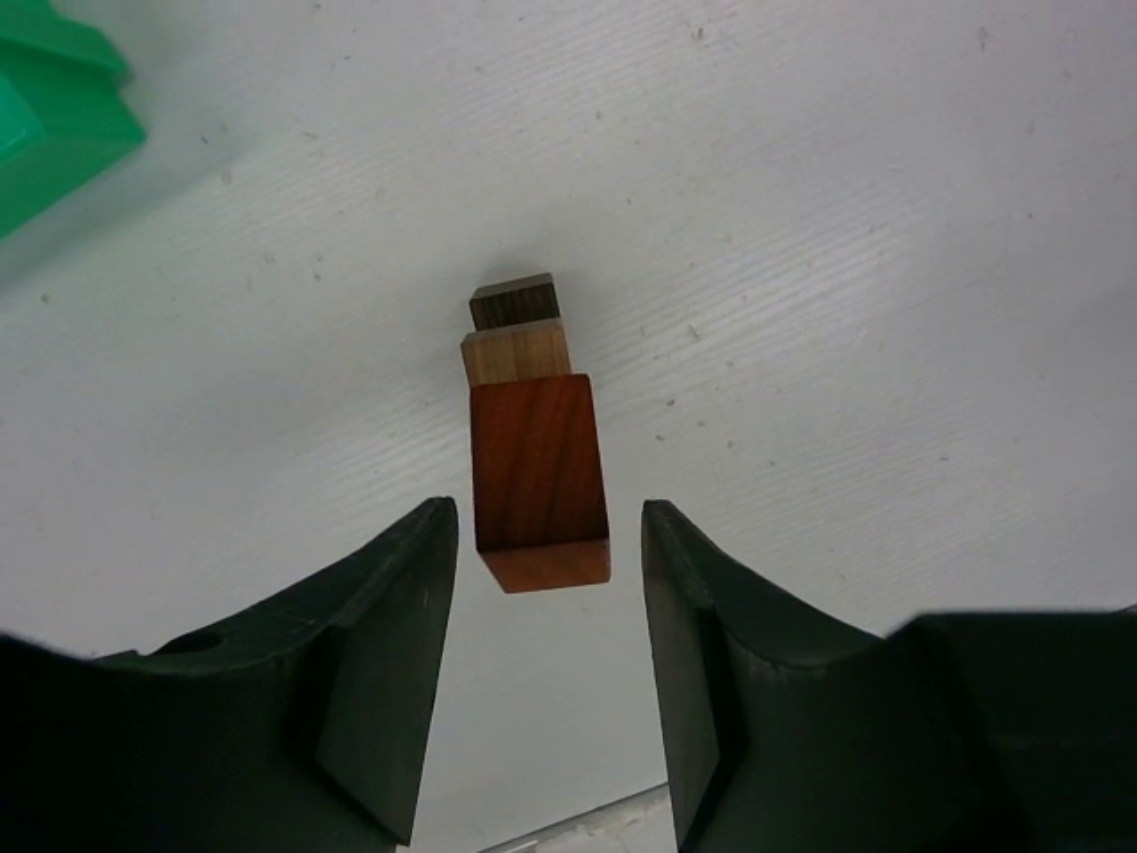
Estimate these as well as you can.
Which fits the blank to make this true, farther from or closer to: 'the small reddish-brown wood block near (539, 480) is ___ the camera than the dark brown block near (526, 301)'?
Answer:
Closer to
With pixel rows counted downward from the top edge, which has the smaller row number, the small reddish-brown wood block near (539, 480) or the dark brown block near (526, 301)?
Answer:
The dark brown block
